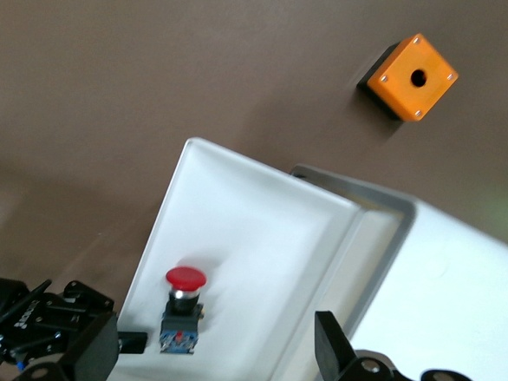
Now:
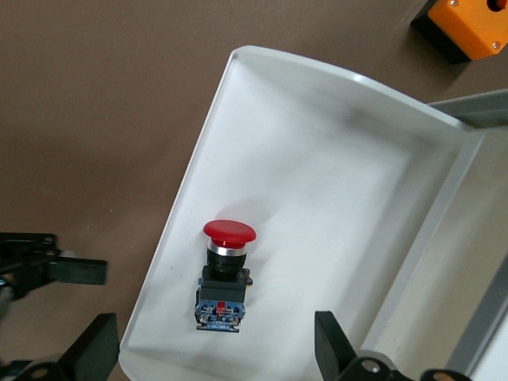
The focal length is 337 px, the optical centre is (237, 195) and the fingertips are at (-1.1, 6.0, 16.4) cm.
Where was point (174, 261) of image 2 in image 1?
[144, 298]
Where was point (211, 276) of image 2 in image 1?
[171, 312]
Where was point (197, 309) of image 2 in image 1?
[161, 337]
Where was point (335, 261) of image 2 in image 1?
[271, 297]
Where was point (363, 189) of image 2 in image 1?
[293, 242]
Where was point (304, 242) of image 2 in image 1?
[247, 282]
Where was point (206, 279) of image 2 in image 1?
[168, 315]
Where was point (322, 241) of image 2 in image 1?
[261, 282]
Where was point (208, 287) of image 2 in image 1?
[169, 321]
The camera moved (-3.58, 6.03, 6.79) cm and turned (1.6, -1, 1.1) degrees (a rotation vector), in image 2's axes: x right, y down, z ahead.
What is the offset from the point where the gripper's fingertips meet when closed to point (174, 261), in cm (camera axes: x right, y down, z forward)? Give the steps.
Same point in image 1: (144, 298)
Lens distortion: small
With the camera's turn undone = (144, 298) rotated by (-1.6, 1, -1.1) degrees = (152, 310)
Disparity in y = 310 − 261 = 49 px
Pixels from centre = 310 − 195 = 115 px
Depth = (focal length × move down − pixels from centre × move ahead) / disparity = (337 × 6.03 − 115 × 6.79) / 49 = (2032.11 − 780.85) / 49 = 1251.26 / 49 = 25.5 cm
Right of the camera = (x − centre x) × depth / focal length = (174 − 237) × 25.5 / 337 = -4.8 cm
Down from the camera = (y − centre y) × depth / focal length = (261 − 195) × 25.5 / 337 = 5.0 cm
From the fingertips = (right, down, depth) − fingertips = (-4.8, 5.0, 25.5) − (-1.1, 6.0, 16.4) = (-3.7, -1.0, 9.1) cm
Between the fingers? no
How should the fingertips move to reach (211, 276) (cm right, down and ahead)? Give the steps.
Same point in image 1: (171, 312)
Lens distortion: small
With the camera's turn undone = (171, 312) rotated by (-1.6, 1, -1.1) degrees = (179, 323)
Disparity in y = 323 − 276 = 47 px
Pixels from centre = 323 − 195 = 128 px
Depth = (focal length × move down − pixels from centre × move ahead) / disparity = (337 × 6.03 − 128 × 6.79) / 47 = (2032.11 − 869.12) / 47 = 1162.99 / 47 = 24.7 cm
Right of the camera = (x − centre x) × depth / focal length = (211 − 237) × 24.7 / 337 = -1.9 cm
Down from the camera = (y − centre y) × depth / focal length = (276 − 195) × 24.7 / 337 = 5.9 cm
From the fingertips = (right, down, depth) − fingertips = (-1.9, 5.9, 24.7) − (-1.1, 6.0, 16.4) = (-0.8, -0.1, 8.3) cm
Between the fingers? no
